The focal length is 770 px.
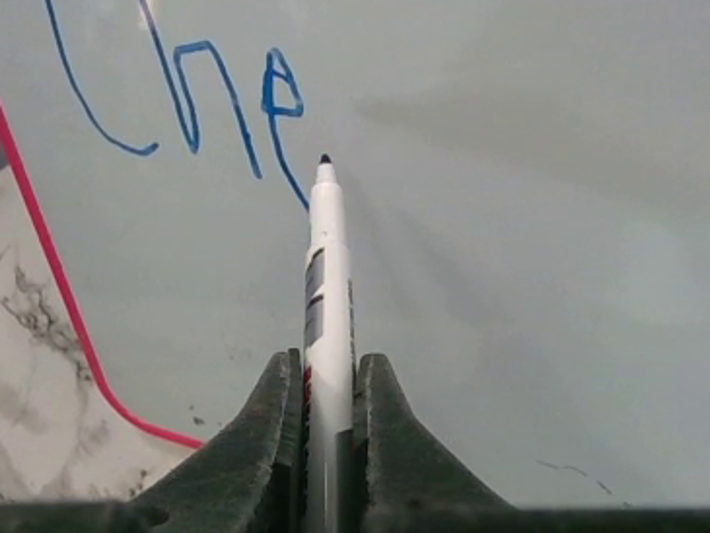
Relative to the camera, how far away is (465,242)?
22.0 centimetres

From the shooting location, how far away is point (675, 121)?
175 millimetres

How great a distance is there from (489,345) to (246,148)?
9.7cm

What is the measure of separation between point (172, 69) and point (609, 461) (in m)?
0.182

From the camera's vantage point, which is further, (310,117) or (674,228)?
(310,117)

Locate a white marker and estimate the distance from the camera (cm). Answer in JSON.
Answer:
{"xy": [321, 259], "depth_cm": 15.9}

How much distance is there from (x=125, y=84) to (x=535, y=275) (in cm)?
13.4

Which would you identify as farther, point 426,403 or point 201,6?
point 426,403

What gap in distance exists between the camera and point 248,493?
8.4 centimetres

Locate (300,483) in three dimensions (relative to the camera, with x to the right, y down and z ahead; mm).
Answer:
(-8, 31, 108)

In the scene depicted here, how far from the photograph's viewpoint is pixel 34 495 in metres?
0.365

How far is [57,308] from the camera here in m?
0.424

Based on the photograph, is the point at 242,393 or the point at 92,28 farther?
the point at 242,393

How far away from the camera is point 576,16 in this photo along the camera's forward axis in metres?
0.167

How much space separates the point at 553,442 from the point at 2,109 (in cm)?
21.8

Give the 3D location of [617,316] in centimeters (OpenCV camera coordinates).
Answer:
(7.4, 1.4, 21.3)

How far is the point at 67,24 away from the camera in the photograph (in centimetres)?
22.6

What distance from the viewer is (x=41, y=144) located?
10.43 inches
